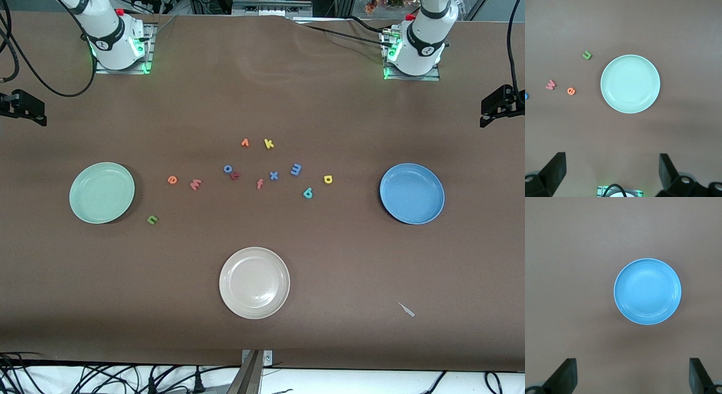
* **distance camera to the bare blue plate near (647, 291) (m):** 0.570
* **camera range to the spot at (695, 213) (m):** 0.527
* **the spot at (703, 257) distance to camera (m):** 0.545
